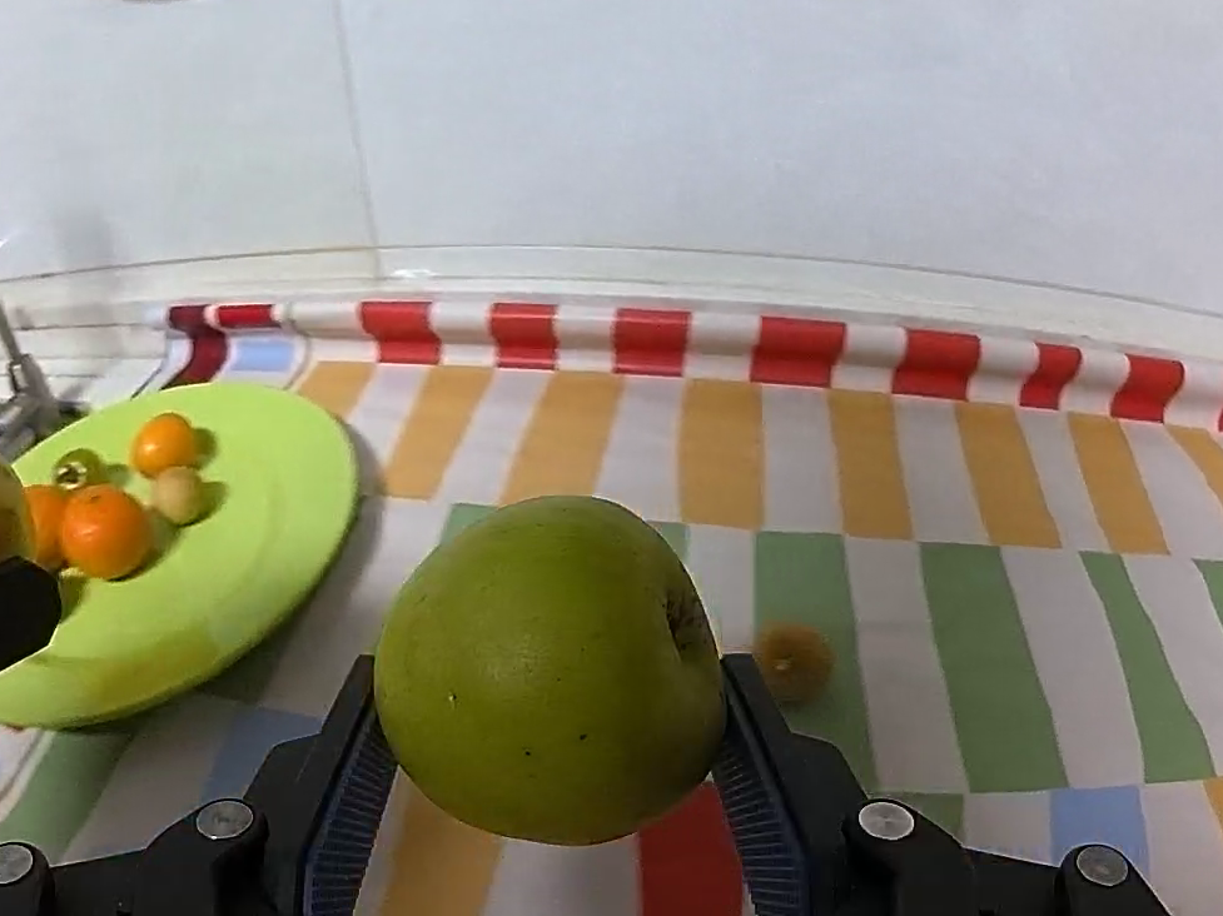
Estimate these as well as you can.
<question>To shift a digital zoom from framing the faucet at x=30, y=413 to framing the green fruit at x=545, y=656, which horizontal direction must the view pan in the image, right or left?</question>
<answer>right</answer>
<question>If crop_x is updated from the faucet's center x to the green fruit at x=545, y=656's center x, does the crop move toward the right or left?</question>
<answer>right</answer>
<question>When the striped cloth at x=1088, y=617 is dragged toward the photo's centre, which side of it trails, left or right?</question>
<answer>right</answer>
<question>Moving straight from the camera at a steady speed, which of the green fruit at x=545, y=656 or the faucet would be reached sooner?</question>
<answer>the green fruit</answer>
<question>If the two objects were actually the same size, which would look bigger in the image, the faucet or the green fruit at x=545, y=656?</question>
<answer>the green fruit</answer>
<question>Suppose the planner mirrors the frame horizontally. Which side, left or right, holds the striped cloth at x=1088, y=617?</question>
<answer>left</answer>
